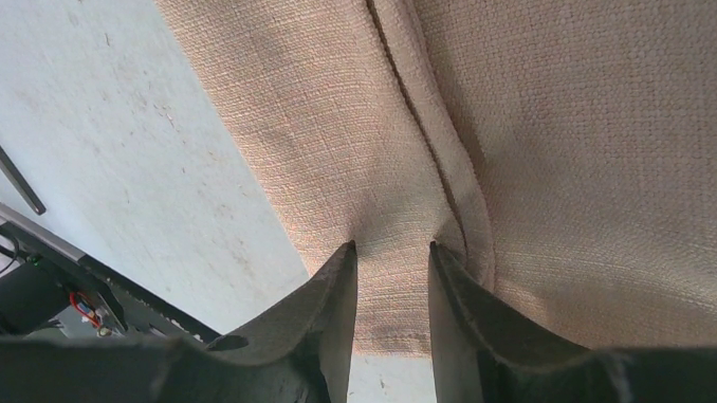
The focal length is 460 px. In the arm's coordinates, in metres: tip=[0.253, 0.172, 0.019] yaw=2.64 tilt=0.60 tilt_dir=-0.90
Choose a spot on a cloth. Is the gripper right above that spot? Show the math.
Cloth: at (553, 107)
Spot straight below the gripper: (394, 249)
Error right in the picture: about 0.038 m
Error up in the picture: about 0.060 m
Picture right, in the arm's axes = (cos(yaw), sin(yaw)) = (cos(2.64), sin(2.64)) = (-0.877, 0.481)
Picture up, in the arm's axes = (-sin(yaw), cos(yaw)) = (-0.481, -0.877)
Move = error right * picture right + error up * picture up = 0.038 * (-0.877, 0.481) + 0.060 * (-0.481, -0.877) = (-0.062, -0.034) m
New position = tip + move = (0.253, 0.172) + (-0.062, -0.034) = (0.191, 0.138) m
Length of the move = sqrt((-0.062)^2 + (-0.034)^2) = 0.071 m
Lined up (within 0.02 m)? 0.071 >= 0.02, so no
